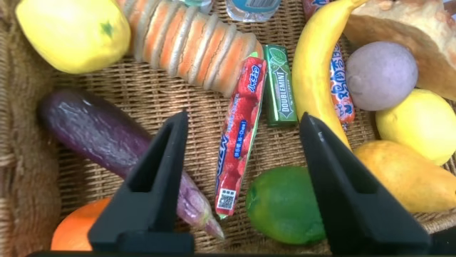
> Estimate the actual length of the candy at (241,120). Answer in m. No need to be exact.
About 0.14 meters.
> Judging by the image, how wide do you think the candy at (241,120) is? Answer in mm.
About 27 millimeters.
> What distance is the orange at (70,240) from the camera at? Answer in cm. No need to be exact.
About 13 centimeters.
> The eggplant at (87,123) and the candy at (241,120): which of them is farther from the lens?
The candy.
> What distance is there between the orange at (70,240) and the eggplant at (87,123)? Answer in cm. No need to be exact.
About 8 centimeters.
